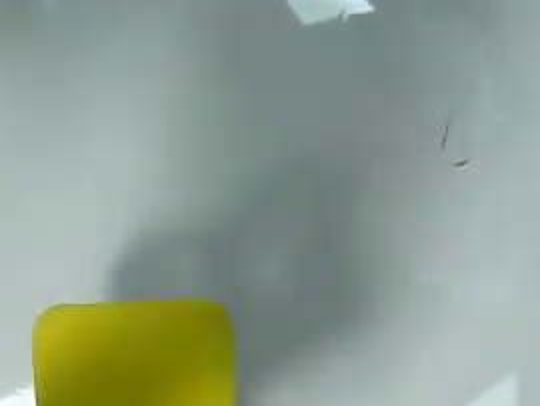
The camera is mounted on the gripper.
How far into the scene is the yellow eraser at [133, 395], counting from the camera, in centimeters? 8.3
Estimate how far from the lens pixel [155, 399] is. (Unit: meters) 0.084
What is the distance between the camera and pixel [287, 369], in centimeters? 16.3
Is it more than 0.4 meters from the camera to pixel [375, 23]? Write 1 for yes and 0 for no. 0
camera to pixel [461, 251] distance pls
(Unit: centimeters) 19.5
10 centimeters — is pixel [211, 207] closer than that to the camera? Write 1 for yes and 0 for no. 0
